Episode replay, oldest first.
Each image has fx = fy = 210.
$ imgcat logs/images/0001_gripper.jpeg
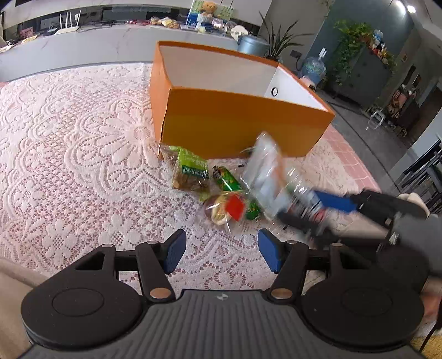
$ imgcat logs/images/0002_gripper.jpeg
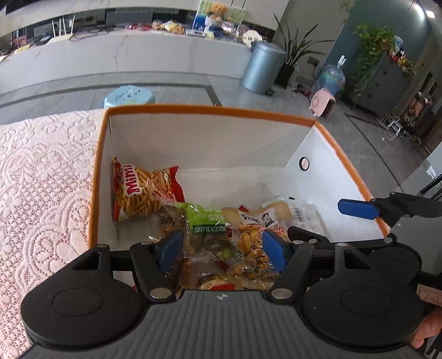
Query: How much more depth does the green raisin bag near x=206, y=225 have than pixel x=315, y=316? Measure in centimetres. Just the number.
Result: 15
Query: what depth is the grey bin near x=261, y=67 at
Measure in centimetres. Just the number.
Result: 133
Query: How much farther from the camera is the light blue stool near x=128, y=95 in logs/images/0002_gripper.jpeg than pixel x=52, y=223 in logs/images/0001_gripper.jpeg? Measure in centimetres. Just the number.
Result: 64
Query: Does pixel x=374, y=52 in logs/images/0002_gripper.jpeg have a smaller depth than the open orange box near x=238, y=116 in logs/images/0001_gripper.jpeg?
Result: no
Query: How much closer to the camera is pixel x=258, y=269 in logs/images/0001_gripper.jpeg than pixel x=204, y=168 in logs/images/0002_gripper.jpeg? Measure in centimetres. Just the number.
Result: 8
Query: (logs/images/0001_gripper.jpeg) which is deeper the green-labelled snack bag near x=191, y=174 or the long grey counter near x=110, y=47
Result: long grey counter
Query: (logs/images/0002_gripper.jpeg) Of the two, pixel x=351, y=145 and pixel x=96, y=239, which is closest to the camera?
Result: pixel x=96, y=239
